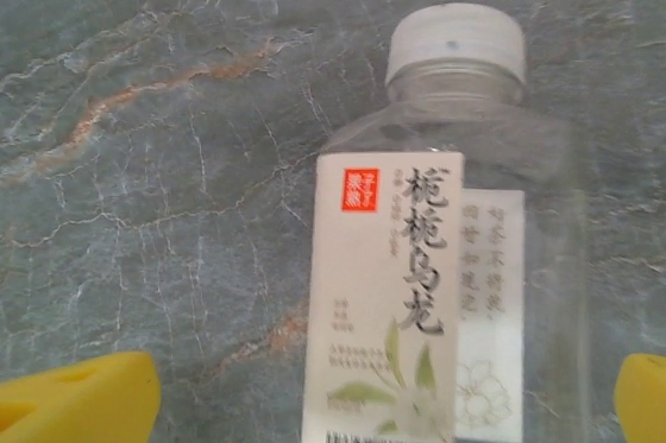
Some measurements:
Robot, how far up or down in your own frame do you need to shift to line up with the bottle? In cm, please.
up: 4.8

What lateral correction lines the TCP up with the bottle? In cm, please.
right: 1.8

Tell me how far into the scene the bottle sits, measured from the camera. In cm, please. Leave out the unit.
12.2

